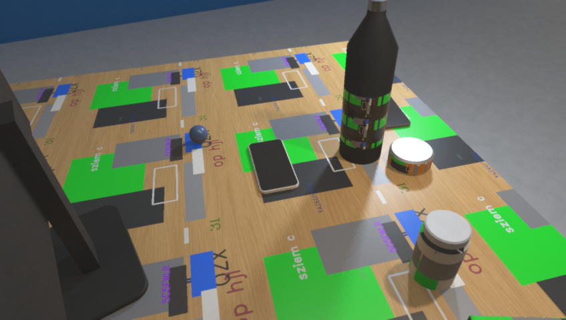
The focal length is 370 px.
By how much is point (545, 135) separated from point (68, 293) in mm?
2269

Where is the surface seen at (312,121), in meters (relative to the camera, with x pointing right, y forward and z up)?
(0.069, 0.889, 0.093)

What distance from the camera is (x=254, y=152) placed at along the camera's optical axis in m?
0.789

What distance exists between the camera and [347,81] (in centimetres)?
67.1

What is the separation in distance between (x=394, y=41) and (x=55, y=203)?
0.561 m

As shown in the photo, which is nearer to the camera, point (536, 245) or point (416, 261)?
point (416, 261)

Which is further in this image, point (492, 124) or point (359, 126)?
point (492, 124)

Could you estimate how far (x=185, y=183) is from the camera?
2.407 ft

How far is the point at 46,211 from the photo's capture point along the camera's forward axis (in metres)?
0.479

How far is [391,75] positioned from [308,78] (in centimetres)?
43.6

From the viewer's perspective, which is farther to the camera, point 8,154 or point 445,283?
point 445,283

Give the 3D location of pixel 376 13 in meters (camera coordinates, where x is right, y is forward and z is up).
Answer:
(0.150, 0.595, 0.236)

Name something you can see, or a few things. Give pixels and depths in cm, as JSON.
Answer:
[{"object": "phone", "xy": [272, 167], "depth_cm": 74.9}, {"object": "ball", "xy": [198, 134], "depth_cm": 80.6}, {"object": "can", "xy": [410, 156], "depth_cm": 71.8}, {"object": "bottle", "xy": [368, 86], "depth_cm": 64.6}]

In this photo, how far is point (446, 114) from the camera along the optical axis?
218.1 centimetres

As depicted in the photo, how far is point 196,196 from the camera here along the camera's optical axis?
70.3 cm

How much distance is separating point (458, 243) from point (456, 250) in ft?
0.049

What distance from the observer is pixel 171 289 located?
21.76 inches

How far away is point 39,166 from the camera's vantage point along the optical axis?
444mm
